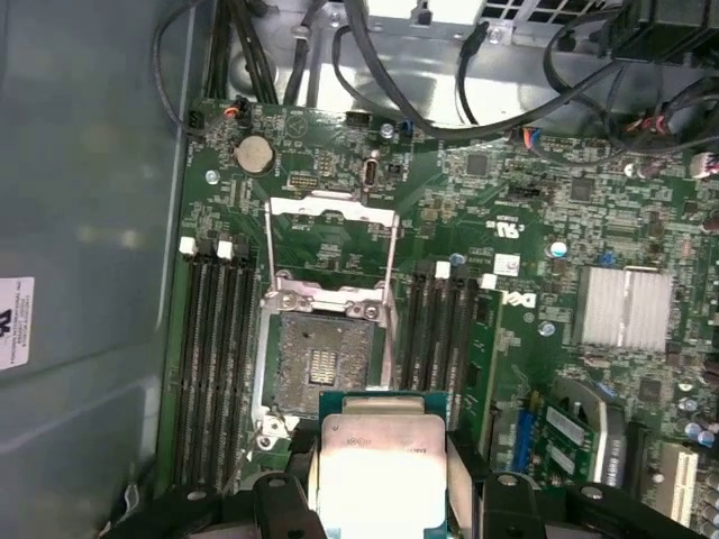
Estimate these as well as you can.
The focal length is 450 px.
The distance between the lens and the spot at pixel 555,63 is 25.6 cm.
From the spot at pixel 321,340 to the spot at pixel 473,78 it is 17.4 cm.
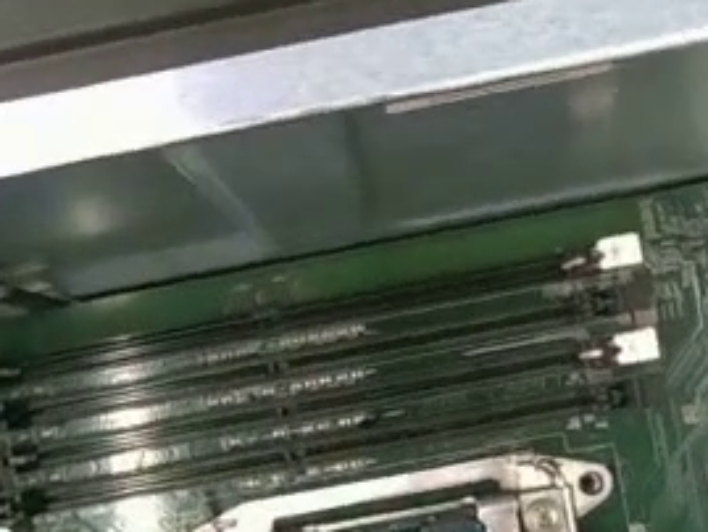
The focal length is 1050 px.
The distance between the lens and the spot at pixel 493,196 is 22.0 cm.
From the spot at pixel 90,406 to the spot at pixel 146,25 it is 16.0 cm.
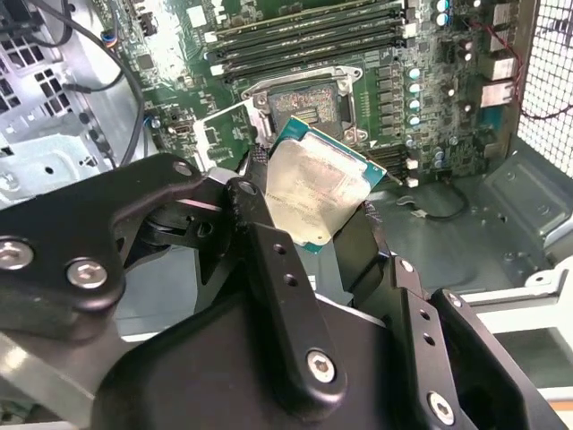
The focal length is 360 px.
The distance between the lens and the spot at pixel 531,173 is 26.0 cm.
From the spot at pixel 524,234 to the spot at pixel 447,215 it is 7.2 cm.
